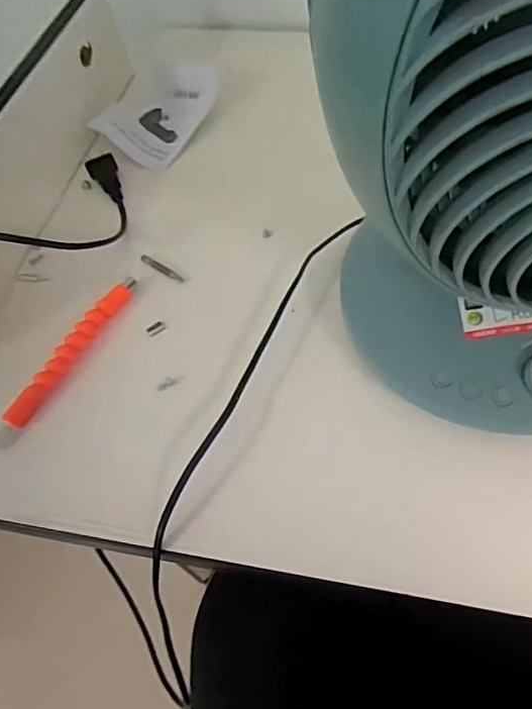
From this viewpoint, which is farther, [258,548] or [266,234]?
[266,234]

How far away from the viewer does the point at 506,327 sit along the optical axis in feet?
1.171

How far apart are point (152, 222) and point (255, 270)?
11.7cm

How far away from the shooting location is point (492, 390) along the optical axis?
34.5 cm

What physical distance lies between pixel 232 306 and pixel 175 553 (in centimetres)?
20.1

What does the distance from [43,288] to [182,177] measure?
6.55 inches

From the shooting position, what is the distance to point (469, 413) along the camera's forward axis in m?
0.346

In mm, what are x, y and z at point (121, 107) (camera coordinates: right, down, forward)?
(-141, -244, 626)

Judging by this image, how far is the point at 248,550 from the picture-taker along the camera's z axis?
40.3 cm

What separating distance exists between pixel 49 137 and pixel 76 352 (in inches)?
11.18

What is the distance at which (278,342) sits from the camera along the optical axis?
43.3cm

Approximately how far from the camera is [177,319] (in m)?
0.477

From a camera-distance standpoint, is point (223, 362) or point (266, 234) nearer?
point (223, 362)

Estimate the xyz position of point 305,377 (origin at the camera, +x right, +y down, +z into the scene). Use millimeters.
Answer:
(31, 19, 426)

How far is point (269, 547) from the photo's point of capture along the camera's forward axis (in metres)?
0.410

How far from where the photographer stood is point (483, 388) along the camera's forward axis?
1.139 feet

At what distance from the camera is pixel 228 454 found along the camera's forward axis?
0.390 meters

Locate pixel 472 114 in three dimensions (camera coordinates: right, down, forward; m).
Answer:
(0.065, -0.073, 0.178)

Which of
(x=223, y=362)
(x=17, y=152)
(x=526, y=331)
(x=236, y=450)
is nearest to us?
(x=526, y=331)

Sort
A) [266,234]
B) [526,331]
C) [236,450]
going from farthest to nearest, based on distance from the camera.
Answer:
[266,234] > [236,450] > [526,331]

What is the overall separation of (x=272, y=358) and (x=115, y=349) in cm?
12.7

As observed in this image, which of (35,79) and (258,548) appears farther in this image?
(35,79)

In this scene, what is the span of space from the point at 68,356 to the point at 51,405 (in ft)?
0.143
